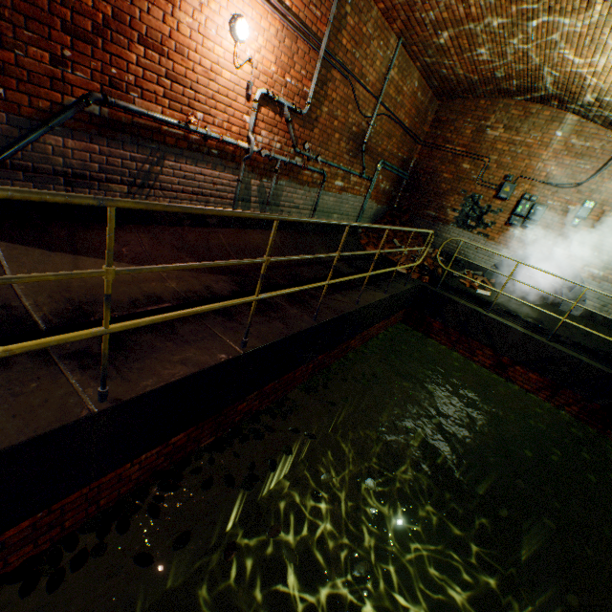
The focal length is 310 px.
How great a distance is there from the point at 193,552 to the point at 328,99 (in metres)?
7.73

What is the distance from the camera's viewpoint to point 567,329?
7.41 meters

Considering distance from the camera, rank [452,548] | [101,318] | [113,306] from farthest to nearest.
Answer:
[452,548], [113,306], [101,318]

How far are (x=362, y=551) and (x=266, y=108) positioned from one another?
339 inches

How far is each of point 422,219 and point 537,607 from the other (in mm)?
9081

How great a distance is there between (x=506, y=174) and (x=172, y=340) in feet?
30.8

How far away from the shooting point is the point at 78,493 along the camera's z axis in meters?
2.23

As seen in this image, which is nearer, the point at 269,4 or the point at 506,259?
the point at 269,4

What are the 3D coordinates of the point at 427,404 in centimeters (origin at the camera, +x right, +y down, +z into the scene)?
(329, 265, 826)

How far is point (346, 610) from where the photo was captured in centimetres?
558

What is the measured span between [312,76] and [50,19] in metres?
3.51

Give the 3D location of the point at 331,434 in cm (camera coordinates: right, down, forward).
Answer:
(67, 340, 809)

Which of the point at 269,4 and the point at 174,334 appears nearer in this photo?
the point at 174,334

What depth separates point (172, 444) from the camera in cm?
285

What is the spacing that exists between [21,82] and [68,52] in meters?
0.48

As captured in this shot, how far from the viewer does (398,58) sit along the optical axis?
21.2 ft

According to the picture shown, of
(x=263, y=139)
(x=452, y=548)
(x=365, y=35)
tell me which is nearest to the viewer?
(x=263, y=139)

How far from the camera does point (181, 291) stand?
11.1ft

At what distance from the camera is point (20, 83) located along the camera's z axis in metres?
2.58

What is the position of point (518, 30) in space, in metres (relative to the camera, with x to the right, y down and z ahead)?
(3.59, -4.65, 5.16)

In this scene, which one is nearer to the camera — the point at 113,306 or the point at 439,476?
the point at 113,306

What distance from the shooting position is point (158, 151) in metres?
3.67

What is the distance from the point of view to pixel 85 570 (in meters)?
2.74
